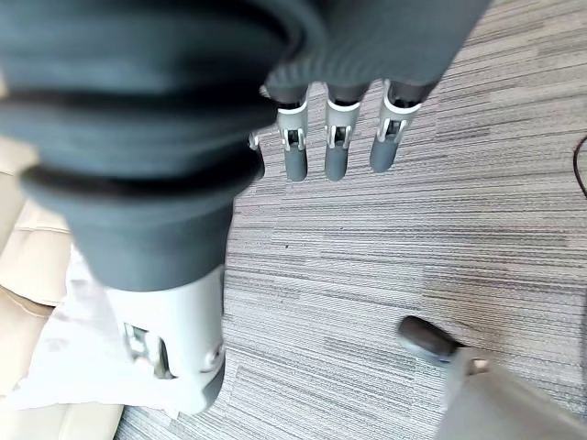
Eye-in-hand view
Could you figure out which of pixel (425,27) and pixel (335,210) is farther away?
Answer:
pixel (335,210)
Give me the depth of pixel (64,31). Answer in centimetres.
Answer:
3.6
Tell which is farther away: pixel (296,189) or pixel (127,270).
Answer:
pixel (296,189)
From this vantage point, how far off is pixel (306,221), in centimetres?
Answer:
84.1
Work out how far pixel (557,334) is from the camera's viewpoint. Answer in centimetres.
Answer:
49.2
